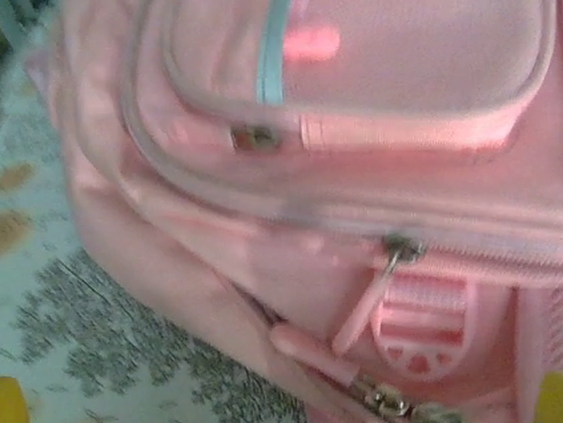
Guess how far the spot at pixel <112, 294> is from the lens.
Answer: 22.1 centimetres
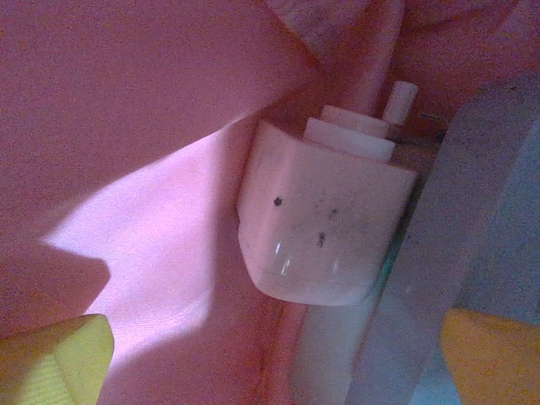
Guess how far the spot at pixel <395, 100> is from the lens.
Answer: 10.1 centimetres
